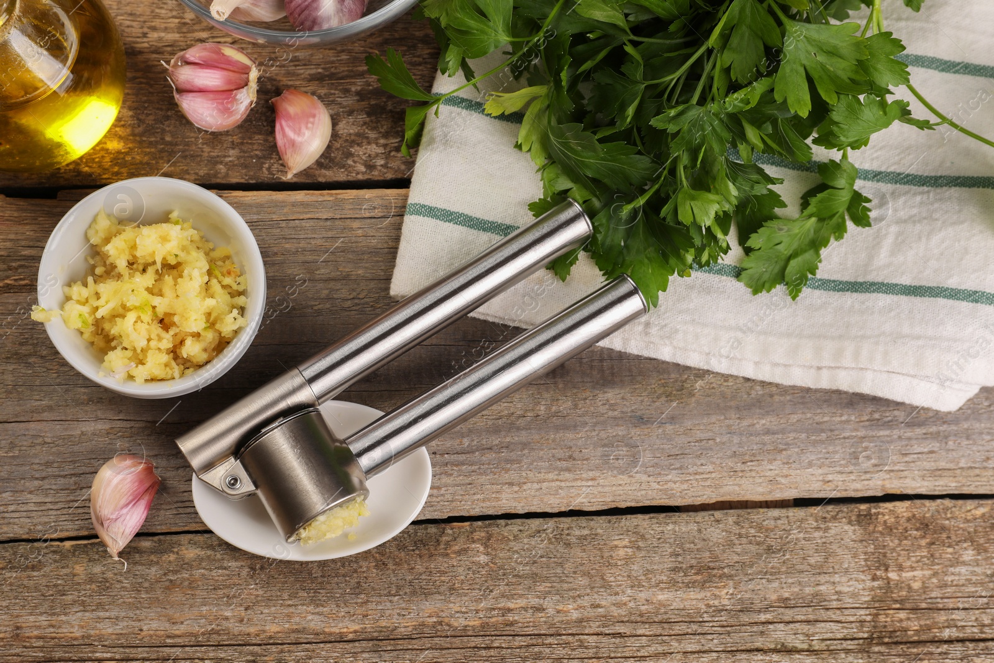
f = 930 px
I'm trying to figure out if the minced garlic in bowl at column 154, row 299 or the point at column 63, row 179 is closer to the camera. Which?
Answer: Comparing the minced garlic in bowl at column 154, row 299 and the point at column 63, row 179, the smaller distance from the camera belongs to the minced garlic in bowl at column 154, row 299.
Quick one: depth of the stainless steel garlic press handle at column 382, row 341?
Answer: Measured from the camera, the stainless steel garlic press handle at column 382, row 341 is 0.313 m away.
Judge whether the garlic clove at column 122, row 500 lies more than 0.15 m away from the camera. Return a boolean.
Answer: true
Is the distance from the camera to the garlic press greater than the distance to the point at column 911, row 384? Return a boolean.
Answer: false
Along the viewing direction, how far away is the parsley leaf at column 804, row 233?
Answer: The parsley leaf at column 804, row 233 has a depth from the camera of 0.343 m.
